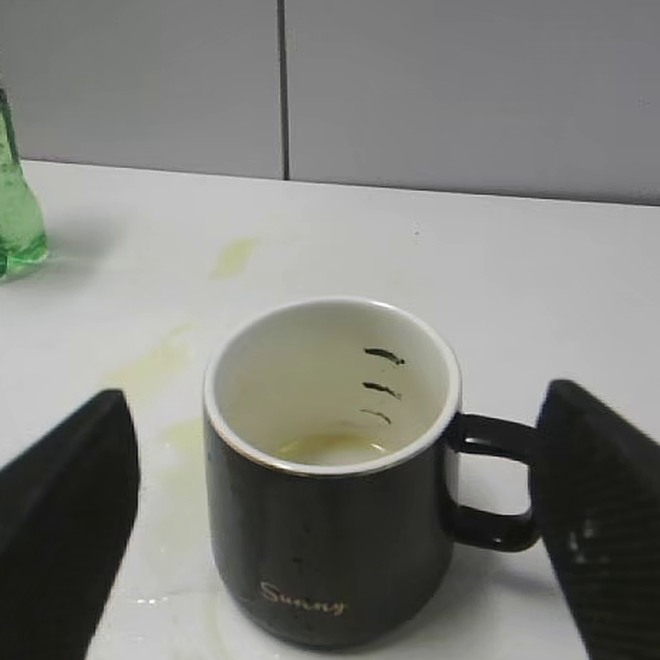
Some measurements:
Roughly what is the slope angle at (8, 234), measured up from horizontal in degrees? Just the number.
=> 87
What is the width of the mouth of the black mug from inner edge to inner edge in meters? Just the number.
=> 0.08
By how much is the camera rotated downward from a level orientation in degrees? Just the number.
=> 40
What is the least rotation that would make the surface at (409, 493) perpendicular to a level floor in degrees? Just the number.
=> 5
